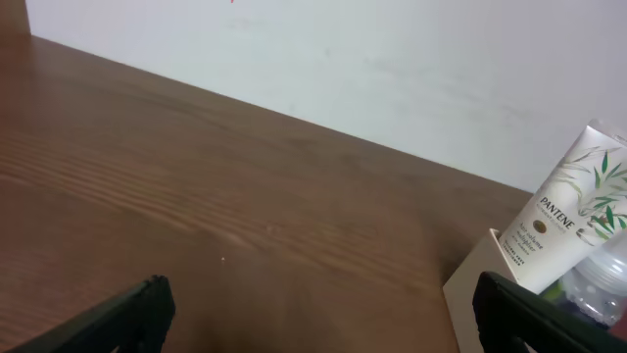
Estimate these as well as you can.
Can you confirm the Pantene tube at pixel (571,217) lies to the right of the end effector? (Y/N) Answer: Y
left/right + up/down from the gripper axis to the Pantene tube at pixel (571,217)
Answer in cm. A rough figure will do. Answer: It's 20 centimetres right and 6 centimetres down in the gripper's frame.
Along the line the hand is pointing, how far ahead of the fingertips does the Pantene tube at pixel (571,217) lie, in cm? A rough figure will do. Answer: I'd say 13 centimetres.
